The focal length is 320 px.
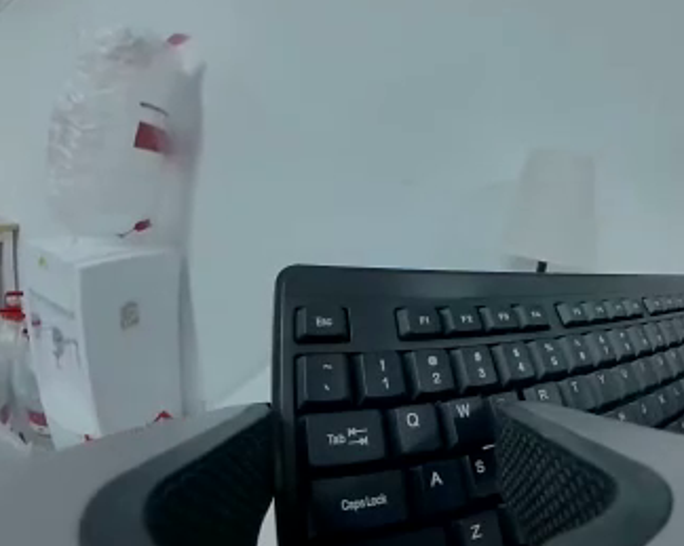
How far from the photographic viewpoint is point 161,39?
24.47 inches

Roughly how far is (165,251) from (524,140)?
2.846 ft

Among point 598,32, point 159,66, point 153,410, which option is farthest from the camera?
point 153,410

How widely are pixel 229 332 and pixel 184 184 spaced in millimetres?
400

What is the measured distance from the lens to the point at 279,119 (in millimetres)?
689

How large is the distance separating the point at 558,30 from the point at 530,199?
1.375 ft

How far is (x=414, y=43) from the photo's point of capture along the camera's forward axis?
56.1 centimetres

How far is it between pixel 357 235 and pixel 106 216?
22.68 inches

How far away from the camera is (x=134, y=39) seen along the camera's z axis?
1.843ft

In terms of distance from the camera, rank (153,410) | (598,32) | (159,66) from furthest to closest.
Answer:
(153,410) > (159,66) > (598,32)

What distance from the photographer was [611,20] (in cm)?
40.4

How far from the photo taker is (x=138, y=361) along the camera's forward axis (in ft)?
2.388

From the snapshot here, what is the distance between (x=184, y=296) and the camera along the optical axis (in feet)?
2.776

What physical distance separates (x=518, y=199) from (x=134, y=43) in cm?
86.2

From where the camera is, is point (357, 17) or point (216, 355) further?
point (216, 355)

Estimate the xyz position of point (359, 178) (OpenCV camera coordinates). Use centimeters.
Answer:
(3.4, -19.8, 64.6)

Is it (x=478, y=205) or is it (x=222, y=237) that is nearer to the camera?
(x=478, y=205)

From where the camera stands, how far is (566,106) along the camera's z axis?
481 mm

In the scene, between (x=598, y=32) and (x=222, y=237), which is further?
(x=222, y=237)

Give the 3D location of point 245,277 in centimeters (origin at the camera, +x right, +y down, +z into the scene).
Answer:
(-23.2, 1.1, 77.3)

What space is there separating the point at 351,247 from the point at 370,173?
0.160 meters

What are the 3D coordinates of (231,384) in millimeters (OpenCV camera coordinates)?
(-303, 302, 845)

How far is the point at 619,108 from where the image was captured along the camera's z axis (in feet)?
1.448
